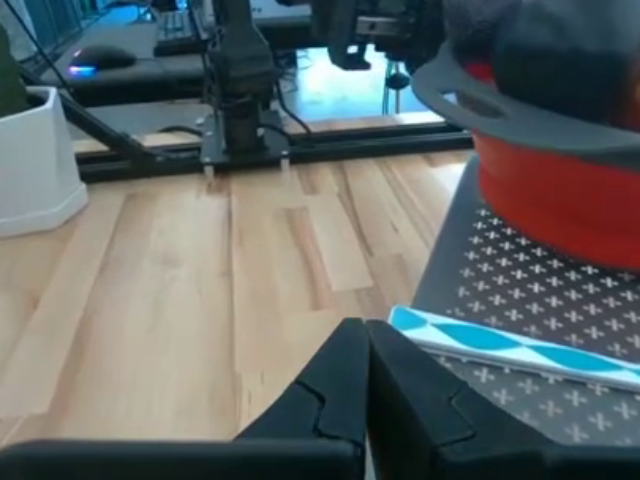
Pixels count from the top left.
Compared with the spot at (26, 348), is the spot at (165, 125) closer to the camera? no
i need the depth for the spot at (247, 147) 731 millimetres
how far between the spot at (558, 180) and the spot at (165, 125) 813 millimetres
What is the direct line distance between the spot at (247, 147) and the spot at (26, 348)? 400 millimetres
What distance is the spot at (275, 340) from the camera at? 432 millimetres
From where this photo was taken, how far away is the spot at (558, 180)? 224 millimetres
